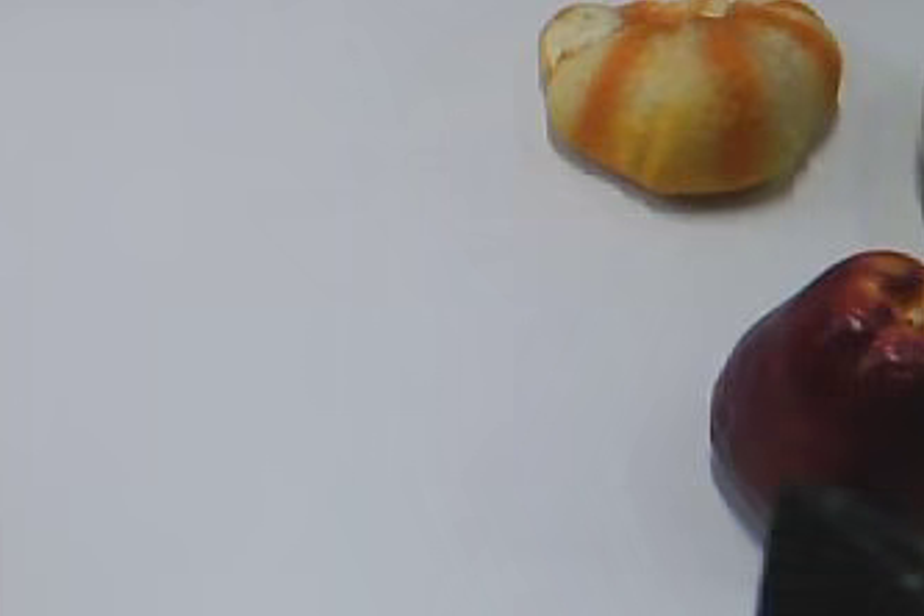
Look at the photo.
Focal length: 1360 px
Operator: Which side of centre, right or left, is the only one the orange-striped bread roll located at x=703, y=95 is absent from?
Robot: Left.
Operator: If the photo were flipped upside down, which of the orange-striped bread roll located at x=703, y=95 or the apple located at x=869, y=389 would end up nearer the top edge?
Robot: The apple.
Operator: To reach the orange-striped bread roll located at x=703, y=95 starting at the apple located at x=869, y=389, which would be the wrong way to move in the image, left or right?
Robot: Right.
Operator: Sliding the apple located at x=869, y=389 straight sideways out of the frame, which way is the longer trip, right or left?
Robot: Left.
